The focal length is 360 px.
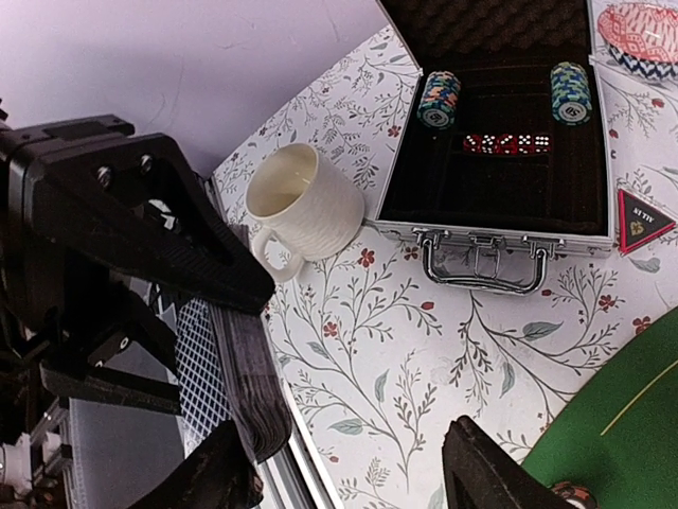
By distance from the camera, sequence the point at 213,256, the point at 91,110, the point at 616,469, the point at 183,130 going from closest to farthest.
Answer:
the point at 213,256, the point at 616,469, the point at 91,110, the point at 183,130

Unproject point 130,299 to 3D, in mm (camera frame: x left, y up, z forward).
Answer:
(103, -23, 157)

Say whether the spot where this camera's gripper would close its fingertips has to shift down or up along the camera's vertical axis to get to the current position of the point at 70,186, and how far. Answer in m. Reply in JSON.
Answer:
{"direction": "up", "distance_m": 0.070}

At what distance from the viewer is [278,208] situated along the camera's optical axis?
36.6 cm

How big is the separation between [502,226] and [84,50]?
2.039ft

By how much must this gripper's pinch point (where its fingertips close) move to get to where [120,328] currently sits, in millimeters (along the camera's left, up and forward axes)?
(101, 18, 47)

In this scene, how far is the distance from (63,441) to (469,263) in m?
0.828

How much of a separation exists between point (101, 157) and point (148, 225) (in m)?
0.028

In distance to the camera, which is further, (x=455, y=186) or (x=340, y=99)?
(x=340, y=99)

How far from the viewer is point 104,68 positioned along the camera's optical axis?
44.2cm

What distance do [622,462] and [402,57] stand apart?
531 millimetres

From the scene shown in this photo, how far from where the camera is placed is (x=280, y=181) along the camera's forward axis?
367 mm

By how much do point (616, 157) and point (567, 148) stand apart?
49 millimetres

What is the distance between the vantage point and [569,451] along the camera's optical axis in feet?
0.621

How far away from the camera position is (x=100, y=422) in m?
0.475

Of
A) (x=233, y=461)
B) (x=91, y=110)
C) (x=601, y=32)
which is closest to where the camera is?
(x=233, y=461)

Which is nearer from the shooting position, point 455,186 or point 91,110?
point 455,186

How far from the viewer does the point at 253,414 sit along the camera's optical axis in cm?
8.6

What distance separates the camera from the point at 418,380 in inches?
10.77

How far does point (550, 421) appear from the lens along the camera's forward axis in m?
0.207

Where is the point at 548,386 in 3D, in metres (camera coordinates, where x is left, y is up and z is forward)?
(-0.150, -0.097, 0.219)

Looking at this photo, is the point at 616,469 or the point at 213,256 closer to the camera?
the point at 213,256

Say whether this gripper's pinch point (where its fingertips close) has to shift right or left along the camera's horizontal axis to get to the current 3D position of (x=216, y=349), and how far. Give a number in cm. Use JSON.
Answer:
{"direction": "left", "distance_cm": 3.7}

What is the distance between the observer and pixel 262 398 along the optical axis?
90 millimetres

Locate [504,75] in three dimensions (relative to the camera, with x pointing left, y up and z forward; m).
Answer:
(-0.173, 0.186, 0.323)

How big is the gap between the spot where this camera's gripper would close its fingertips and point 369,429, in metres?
0.205

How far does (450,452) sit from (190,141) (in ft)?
2.130
